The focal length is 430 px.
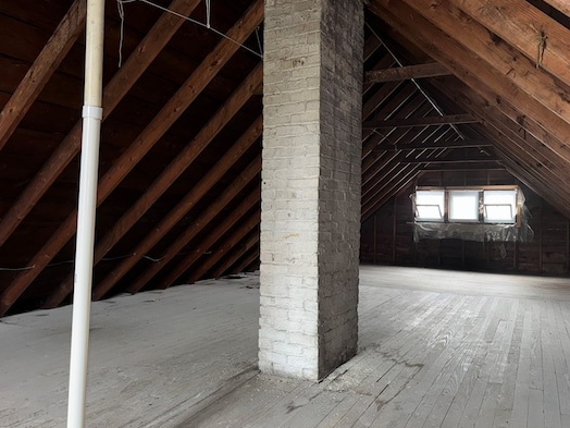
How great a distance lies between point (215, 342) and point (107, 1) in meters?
2.79

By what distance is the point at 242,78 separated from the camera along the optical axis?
14.2 feet

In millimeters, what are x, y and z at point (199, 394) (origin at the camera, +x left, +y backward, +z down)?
(522, -2646, 1111)

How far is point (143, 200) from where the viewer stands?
14.9 feet

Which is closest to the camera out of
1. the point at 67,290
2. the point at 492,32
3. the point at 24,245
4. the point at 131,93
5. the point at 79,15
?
the point at 492,32

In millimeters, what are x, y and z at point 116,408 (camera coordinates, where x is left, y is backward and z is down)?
(946, -2449, 1100)

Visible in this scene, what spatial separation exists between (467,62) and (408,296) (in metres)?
4.03

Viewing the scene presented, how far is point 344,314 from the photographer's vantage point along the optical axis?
10.5 feet

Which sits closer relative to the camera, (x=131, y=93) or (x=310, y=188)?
(x=310, y=188)

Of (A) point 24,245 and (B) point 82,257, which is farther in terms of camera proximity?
(A) point 24,245

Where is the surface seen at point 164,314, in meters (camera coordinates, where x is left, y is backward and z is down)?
(1.36, -4.89, 1.13)

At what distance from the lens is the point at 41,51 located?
2891 mm

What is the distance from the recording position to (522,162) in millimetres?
6554

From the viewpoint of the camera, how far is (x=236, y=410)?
243 cm

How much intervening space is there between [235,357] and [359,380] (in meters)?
1.02

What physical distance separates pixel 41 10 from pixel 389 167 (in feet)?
24.3

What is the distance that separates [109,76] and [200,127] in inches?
45.5

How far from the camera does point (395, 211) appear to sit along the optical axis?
11774 millimetres

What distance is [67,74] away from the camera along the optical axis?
129 inches

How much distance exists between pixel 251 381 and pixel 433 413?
116 cm

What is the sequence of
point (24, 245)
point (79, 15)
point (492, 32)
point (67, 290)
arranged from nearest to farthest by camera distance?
point (492, 32) → point (79, 15) → point (24, 245) → point (67, 290)

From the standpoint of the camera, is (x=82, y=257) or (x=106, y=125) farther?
(x=106, y=125)

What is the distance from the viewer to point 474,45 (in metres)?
2.39
